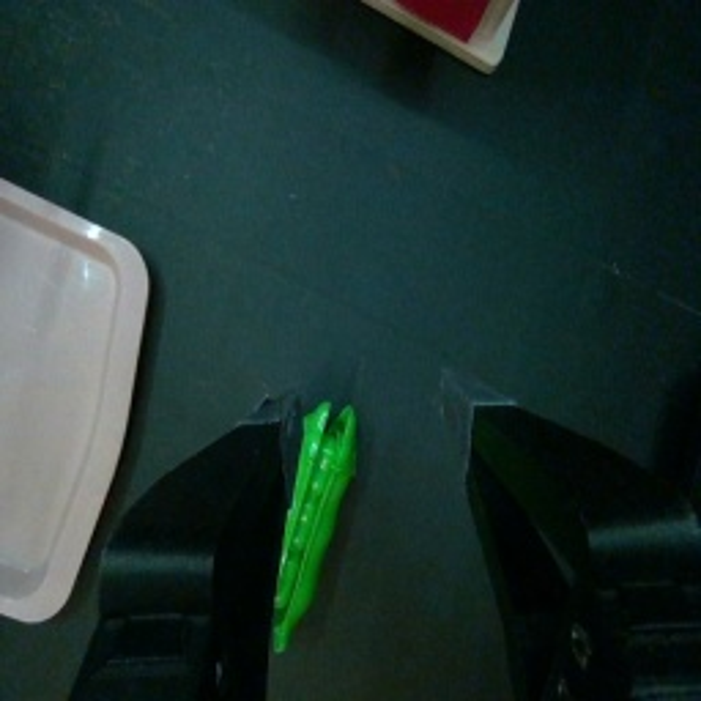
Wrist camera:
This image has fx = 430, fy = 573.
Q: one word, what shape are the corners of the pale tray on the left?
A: rounded
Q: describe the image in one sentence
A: A wrist camera view of a dark surface with a toy pea pod between two black gripper fingers, part of a pale pinkish tray on the left, and the corner of a light container with something red in it at the top.
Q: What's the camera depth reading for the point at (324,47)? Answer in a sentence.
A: The distance between the lens and the point at (324,47) is 24.1 cm.
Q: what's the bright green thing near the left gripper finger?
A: a toy pea pod
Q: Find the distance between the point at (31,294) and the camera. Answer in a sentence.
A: The point at (31,294) has a depth from the camera of 23.6 cm.
